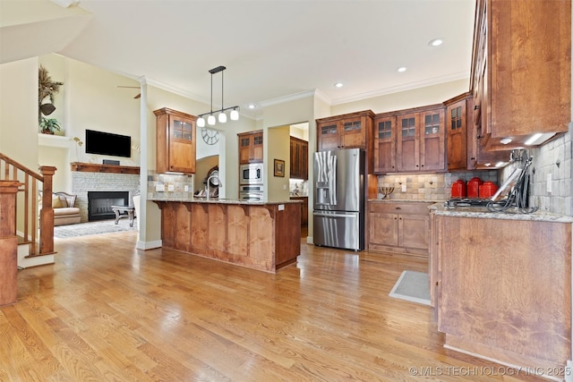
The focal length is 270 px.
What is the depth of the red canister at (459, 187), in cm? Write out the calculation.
Endpoints: (458, 179), (458, 198)
Actual size ≈ 30.4 cm
Apparent size = 198 − 179 = 19 px
Distance = focal length × actual size ÷ apparent size = 270 × 30.4 ÷ 19 = 432.0 cm
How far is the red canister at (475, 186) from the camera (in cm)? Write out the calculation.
Endpoints: (476, 177), (470, 198)
Actual size ≈ 35.0 cm
Apparent size = √((476 − 470)² + (198 − 177)²) = 22 px
Distance = focal length × actual size ÷ apparent size = 270 × 35.0 ÷ 22 = 429.5 cm
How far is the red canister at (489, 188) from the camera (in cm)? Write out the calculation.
Endpoints: (479, 188), (497, 188)
Actual size ≈ 27.9 cm
Apparent size = 497 − 479 = 18 px
Distance = focal length × actual size ÷ apparent size = 270 × 27.9 ÷ 18 = 418.5 cm
